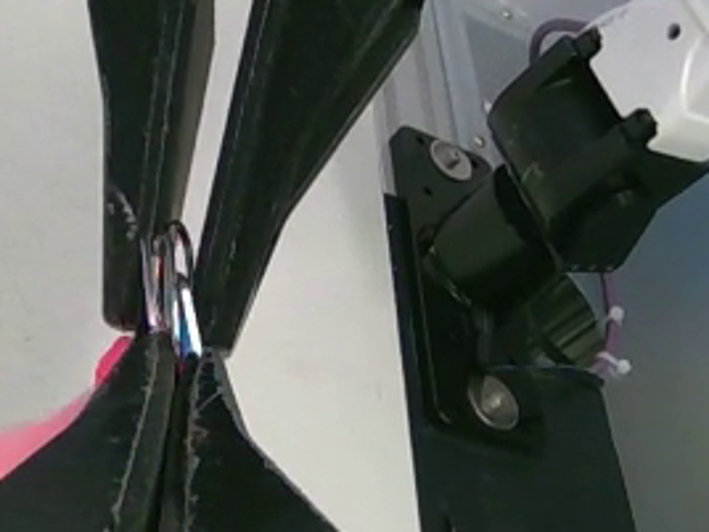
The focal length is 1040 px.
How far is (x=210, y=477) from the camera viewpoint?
0.093m

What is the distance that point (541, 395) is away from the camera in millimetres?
551

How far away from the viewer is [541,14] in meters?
0.819

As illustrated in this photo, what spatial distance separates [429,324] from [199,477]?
1.437 feet

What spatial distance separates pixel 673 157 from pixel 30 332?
0.273 m

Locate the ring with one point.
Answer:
(170, 255)

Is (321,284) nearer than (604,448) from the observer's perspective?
Yes

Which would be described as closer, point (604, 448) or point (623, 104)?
point (623, 104)

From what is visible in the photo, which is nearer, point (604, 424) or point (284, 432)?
point (284, 432)

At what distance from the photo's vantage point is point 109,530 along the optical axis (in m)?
0.080

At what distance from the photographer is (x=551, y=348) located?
56.8 cm

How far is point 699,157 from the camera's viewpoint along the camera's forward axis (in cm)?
45.5

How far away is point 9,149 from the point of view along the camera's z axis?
444mm

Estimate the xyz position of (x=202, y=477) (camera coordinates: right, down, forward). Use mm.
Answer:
(-14, 19, 93)

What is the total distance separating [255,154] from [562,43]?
349 mm

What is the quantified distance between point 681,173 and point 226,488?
404 mm

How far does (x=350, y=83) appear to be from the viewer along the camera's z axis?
0.469 ft

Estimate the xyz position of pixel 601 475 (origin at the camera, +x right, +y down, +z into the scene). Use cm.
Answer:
(12.3, 10.5, 54.8)
